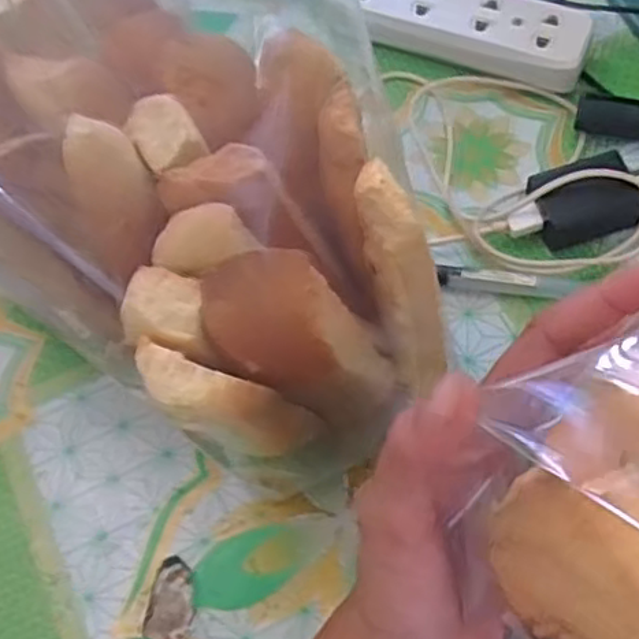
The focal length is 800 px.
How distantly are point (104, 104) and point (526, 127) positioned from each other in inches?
9.11

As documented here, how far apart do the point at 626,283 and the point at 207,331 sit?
0.424 feet

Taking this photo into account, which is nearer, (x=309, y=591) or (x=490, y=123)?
(x=309, y=591)

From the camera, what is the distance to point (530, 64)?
1.384 ft

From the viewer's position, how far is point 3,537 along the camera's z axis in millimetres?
354

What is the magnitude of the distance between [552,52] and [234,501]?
27.8 cm

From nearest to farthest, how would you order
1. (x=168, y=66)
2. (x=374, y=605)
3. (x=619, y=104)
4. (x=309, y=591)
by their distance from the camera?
(x=374, y=605)
(x=168, y=66)
(x=309, y=591)
(x=619, y=104)

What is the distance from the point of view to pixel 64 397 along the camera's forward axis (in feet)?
1.27

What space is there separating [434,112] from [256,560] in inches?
9.91

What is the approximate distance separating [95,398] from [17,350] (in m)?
0.05

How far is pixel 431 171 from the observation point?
0.41 meters

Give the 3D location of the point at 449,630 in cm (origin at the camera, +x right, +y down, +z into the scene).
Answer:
(4.2, 10.0, 25.0)

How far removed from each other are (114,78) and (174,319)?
9.2 cm

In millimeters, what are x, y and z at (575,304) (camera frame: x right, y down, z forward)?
(80, -5, 246)

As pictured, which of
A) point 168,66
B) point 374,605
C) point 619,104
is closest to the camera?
point 374,605

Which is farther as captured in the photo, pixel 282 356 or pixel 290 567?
pixel 290 567

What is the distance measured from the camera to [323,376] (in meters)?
0.27

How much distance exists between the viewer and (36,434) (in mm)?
379

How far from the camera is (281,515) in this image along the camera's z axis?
341mm

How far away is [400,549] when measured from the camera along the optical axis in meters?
0.23

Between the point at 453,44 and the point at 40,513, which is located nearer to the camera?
the point at 40,513

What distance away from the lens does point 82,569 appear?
1.115 ft

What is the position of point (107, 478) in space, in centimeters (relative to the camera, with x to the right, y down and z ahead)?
(-9.2, 7.0, 36.1)
